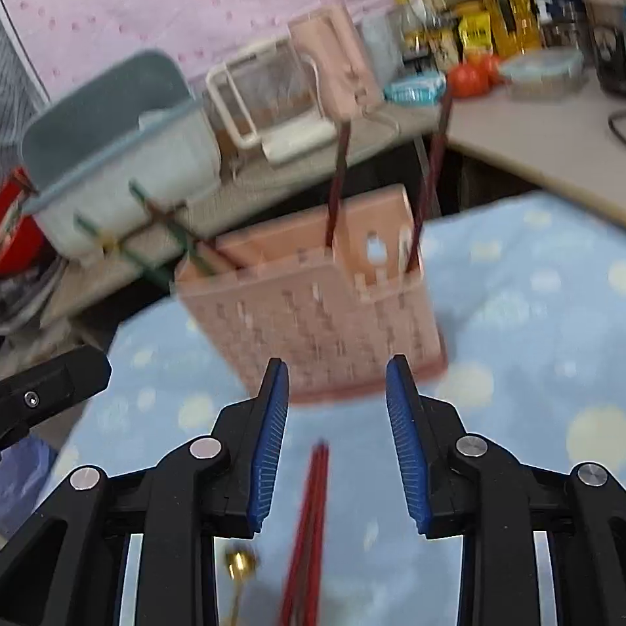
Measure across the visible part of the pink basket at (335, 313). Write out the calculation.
Actual span ~ 15.6 cm
Edges: (285, 218), (330, 398)
Apparent span = sqrt((330 - 285)**2 + (398 - 218)**2) = 186 px
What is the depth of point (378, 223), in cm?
31.1
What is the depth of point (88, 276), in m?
0.665
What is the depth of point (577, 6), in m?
0.699
